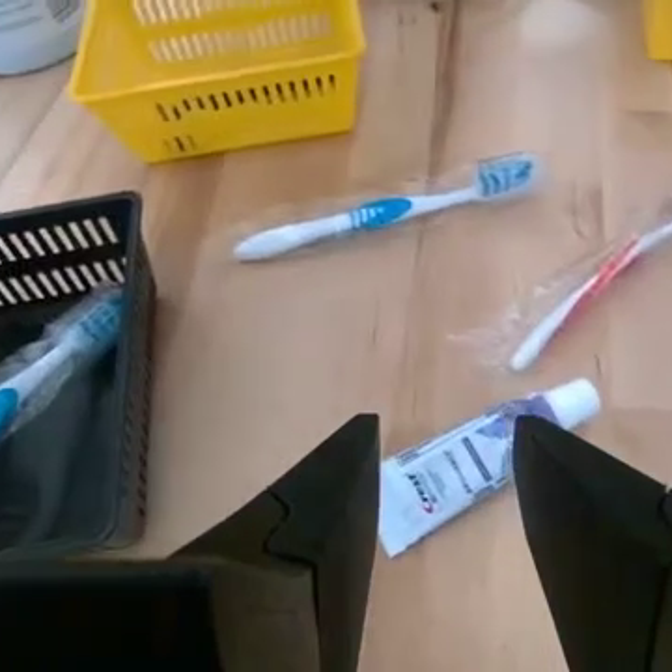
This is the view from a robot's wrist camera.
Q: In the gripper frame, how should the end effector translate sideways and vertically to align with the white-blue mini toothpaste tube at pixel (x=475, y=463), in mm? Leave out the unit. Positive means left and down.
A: -20, 67
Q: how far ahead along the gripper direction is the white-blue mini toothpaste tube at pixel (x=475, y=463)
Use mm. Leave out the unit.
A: 104
